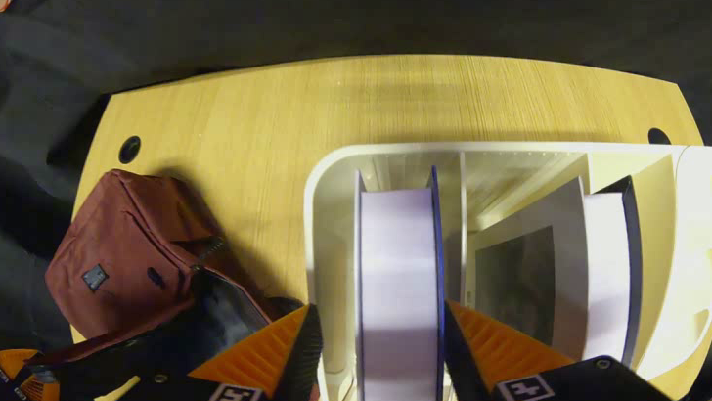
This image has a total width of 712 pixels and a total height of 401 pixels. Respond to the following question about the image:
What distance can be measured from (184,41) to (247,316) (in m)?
0.350

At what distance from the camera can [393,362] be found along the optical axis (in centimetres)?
11.3

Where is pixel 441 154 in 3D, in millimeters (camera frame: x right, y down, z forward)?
(46, -28, 161)

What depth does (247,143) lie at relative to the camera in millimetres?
389

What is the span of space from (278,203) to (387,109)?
188 millimetres

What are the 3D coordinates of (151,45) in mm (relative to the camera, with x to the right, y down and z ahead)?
(-251, -205, 272)

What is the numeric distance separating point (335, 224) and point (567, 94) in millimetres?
385

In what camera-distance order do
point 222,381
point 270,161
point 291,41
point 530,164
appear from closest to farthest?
point 222,381 < point 530,164 < point 291,41 < point 270,161

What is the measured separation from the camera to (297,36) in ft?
1.012

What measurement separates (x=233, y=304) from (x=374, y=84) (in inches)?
13.43

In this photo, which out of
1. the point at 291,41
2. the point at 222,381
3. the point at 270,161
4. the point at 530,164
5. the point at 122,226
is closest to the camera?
the point at 222,381

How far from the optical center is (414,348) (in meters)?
0.115

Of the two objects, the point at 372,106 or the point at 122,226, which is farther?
the point at 372,106

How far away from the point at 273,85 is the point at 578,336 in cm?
45.3

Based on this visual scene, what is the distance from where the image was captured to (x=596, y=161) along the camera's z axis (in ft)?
0.530

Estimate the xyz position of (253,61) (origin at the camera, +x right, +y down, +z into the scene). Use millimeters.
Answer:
(-141, -211, 368)

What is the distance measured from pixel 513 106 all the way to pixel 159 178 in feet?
1.494

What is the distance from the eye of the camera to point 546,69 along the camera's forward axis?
0.353 m

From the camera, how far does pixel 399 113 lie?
0.369 metres

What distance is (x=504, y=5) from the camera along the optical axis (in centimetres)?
22.0

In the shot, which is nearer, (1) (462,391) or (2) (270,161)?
(1) (462,391)

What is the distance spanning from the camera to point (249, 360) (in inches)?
3.69
